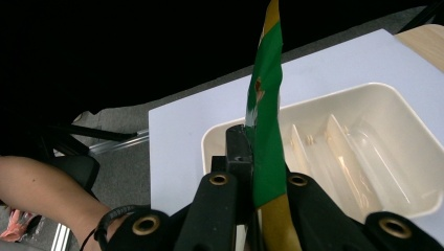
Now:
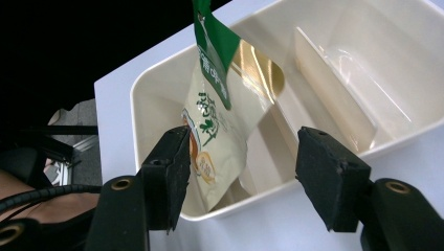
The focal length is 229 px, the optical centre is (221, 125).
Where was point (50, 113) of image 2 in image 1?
[77, 114]
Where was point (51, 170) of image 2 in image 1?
hidden
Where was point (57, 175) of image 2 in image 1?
hidden
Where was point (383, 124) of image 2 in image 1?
[388, 199]
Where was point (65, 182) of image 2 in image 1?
hidden
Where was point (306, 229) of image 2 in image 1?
out of view
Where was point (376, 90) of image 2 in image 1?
[385, 170]
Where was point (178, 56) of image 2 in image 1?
[241, 121]
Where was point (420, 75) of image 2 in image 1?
[418, 171]
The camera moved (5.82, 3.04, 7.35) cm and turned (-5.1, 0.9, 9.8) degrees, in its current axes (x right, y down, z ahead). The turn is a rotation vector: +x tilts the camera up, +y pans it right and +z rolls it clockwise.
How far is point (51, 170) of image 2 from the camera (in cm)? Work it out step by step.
Match in image 1: hidden, so can't triangulate
Depth ~ 132.4 cm
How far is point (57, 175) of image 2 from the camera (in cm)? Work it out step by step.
Match in image 1: hidden, so can't triangulate
Depth ~ 129.8 cm
